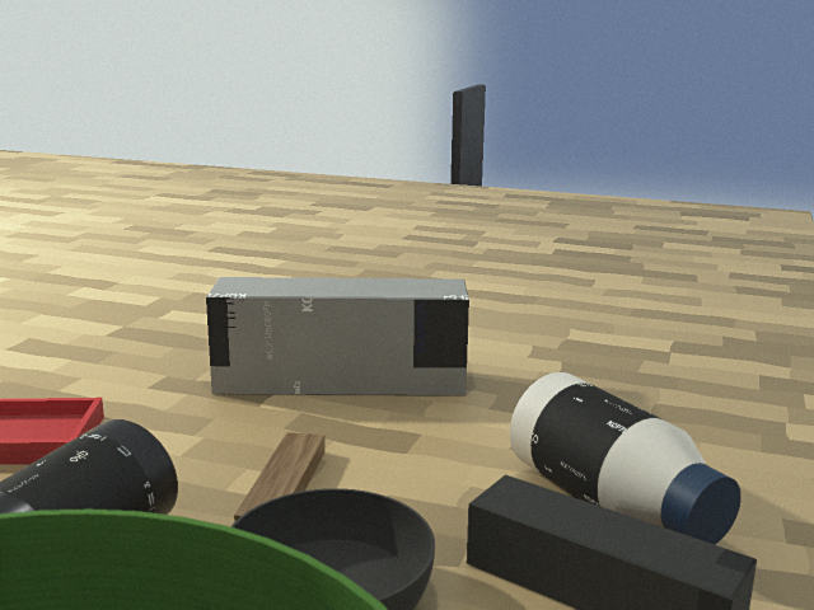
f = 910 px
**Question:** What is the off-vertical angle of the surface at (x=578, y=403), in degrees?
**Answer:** 67 deg

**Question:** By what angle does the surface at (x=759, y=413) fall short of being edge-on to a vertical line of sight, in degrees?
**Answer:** 90 deg

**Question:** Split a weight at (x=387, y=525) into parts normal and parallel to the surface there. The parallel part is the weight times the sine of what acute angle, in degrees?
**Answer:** 73 deg

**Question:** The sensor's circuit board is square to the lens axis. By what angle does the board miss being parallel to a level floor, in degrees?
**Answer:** 72 deg

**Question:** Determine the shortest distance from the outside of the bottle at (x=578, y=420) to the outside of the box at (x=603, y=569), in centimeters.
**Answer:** 1.4cm

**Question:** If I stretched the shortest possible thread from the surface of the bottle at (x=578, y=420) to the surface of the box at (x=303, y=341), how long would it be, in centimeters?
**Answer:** 8.3cm

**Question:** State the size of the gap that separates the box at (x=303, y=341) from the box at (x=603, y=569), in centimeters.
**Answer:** 13.7cm

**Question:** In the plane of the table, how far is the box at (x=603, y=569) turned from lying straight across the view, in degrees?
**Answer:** 36 deg

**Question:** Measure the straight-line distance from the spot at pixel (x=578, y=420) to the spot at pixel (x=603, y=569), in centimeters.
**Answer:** 7.9cm

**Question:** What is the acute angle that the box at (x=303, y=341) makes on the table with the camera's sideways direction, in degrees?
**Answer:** 0 deg

